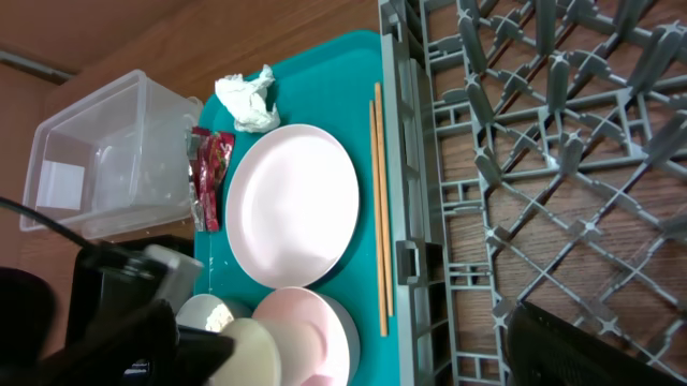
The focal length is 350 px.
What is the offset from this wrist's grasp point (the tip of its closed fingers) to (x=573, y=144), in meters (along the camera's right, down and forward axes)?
(0.139, -0.063, 0.111)

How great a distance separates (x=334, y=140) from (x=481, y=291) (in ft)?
0.67

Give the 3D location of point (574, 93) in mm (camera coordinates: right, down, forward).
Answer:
(189, -79, 278)

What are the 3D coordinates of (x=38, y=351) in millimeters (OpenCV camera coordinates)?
(-137, 72, 156)

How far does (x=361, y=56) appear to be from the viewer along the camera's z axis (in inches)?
15.66

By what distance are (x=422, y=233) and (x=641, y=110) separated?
180mm

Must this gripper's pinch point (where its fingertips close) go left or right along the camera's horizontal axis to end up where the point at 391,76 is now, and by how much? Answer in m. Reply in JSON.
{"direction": "right", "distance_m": 0.039}

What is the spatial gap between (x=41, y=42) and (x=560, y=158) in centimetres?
95.3

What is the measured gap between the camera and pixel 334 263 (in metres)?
0.35

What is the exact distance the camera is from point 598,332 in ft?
0.79

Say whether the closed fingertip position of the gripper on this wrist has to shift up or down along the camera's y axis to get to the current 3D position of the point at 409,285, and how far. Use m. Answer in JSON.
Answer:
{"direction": "down", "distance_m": 0.027}

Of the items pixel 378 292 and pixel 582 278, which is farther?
pixel 378 292

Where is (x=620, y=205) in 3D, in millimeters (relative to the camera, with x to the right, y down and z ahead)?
(203, 10, 250)

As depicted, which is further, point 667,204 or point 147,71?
point 147,71

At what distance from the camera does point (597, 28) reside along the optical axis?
0.28 metres

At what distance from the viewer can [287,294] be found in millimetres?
337

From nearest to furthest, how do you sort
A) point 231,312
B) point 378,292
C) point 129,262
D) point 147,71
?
1. point 129,262
2. point 378,292
3. point 231,312
4. point 147,71

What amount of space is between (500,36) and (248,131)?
1.001ft

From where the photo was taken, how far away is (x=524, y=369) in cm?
8.7

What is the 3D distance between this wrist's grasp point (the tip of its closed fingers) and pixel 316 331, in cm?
25.2

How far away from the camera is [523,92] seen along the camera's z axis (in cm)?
29.3

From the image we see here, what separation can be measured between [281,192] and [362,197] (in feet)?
0.35

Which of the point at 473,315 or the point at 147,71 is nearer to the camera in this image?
the point at 473,315

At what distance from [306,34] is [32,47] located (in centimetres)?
68.3

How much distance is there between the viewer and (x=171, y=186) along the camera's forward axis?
455 millimetres

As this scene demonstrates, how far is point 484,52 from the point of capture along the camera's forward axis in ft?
1.05

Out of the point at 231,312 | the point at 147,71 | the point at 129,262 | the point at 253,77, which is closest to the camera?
the point at 129,262
